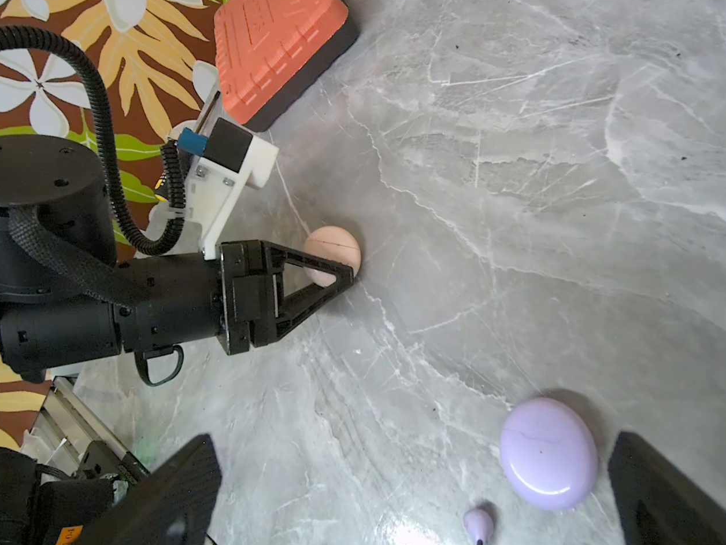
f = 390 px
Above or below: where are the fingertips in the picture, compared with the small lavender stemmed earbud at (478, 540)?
Above.

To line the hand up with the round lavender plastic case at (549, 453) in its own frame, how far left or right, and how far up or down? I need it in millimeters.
Right: 71 mm; down: 93 mm.

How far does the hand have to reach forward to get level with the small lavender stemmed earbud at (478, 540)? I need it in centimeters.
About 5.7 cm.

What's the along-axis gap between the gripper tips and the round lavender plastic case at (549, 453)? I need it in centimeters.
About 6.9 cm.

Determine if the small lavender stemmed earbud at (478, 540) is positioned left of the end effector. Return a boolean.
False

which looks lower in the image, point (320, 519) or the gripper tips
Point (320, 519).

